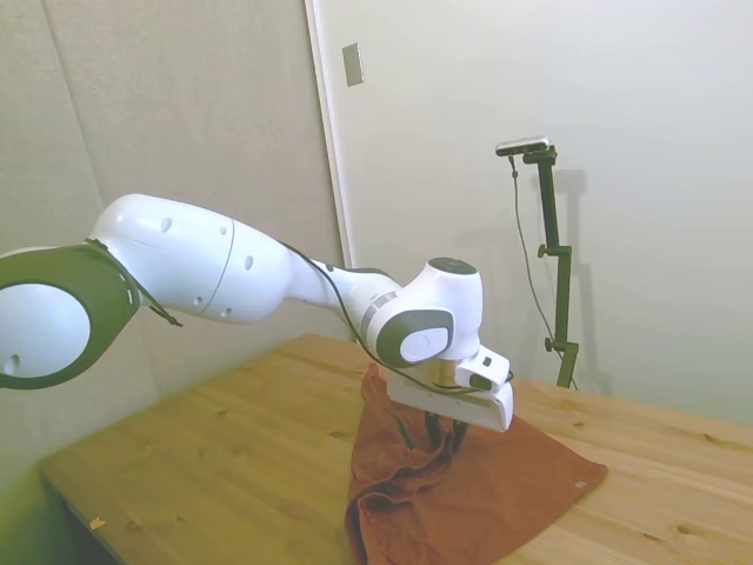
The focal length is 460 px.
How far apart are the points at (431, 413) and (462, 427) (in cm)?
5.4
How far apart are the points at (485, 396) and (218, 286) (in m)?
0.41
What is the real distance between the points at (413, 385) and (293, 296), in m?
0.25
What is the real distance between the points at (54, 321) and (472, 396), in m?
0.53
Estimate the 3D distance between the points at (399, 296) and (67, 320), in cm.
37.0
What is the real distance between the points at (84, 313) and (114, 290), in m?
0.03
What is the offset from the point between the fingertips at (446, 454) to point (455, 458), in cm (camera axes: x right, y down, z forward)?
1.2, -0.2, -2.2
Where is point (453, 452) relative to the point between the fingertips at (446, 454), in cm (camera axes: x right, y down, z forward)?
0.8, -1.3, -2.4
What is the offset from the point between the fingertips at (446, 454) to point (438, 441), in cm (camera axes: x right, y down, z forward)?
-1.5, -2.4, -0.8
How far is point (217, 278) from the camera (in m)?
0.45
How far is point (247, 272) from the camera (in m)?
0.46
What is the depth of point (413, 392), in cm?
73.5
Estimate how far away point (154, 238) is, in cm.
41.7
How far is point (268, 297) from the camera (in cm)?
47.7
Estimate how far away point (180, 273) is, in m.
0.43
